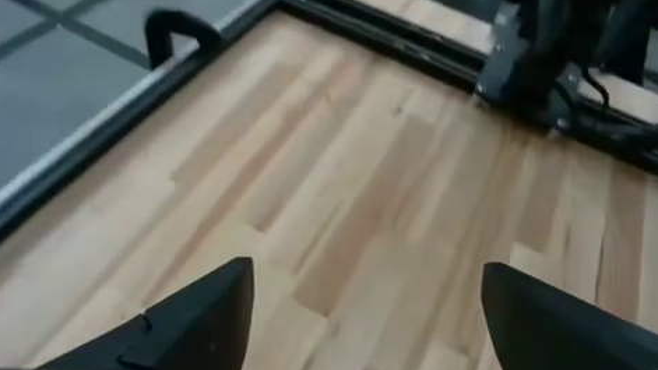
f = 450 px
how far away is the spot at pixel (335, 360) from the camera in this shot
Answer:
Approx. 36.3 centimetres.
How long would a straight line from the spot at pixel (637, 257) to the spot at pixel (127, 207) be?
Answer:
Approx. 52.8 centimetres.
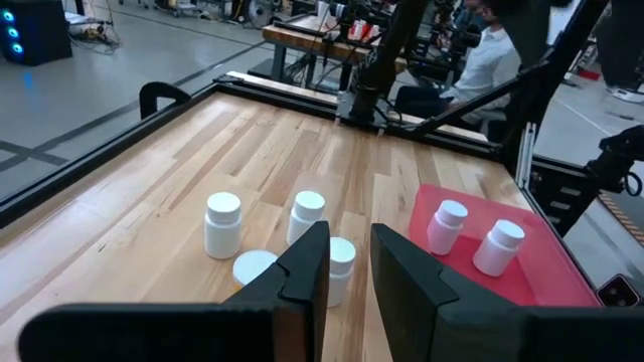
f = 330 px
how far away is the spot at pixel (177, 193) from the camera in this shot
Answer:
Approx. 45.9 centimetres.
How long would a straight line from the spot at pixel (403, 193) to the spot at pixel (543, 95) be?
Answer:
Approx. 40.7 centimetres.
